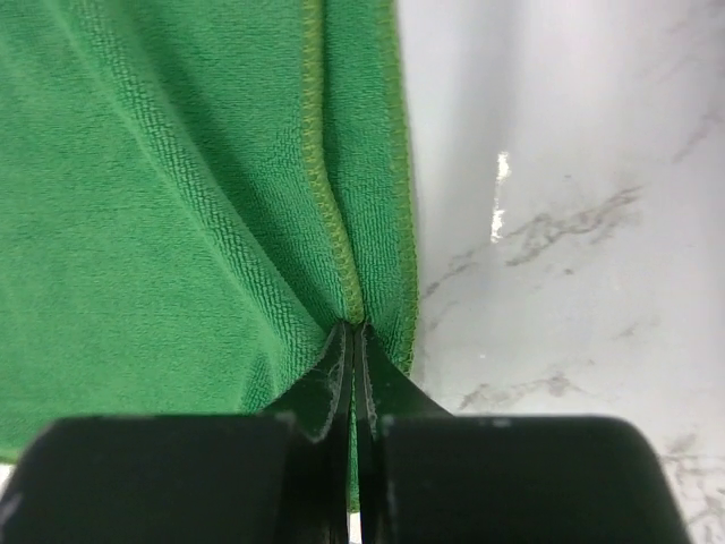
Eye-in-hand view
### Which one is less deep in the scene, the green hem at pixel (330, 204) or the spot at (378, 365)?
The spot at (378, 365)

### How far does the spot at (163, 103) lie from the point of view of this shot, in cm?
13.1 centimeters

### Give me the depth of the spot at (100, 41). (in cm)
12.5 centimeters

### Estimate how far from the lens the spot at (724, 380) is. (in cm)
13.9 centimeters

### The green hem at pixel (330, 204) to the spot at (221, 98), how far, in cm?
4.5 centimeters

### What's the camera depth reading for the spot at (221, 98), in cm?
13.1 centimeters

### From the camera, how far is the spot at (452, 236), in cm?
13.6 centimeters

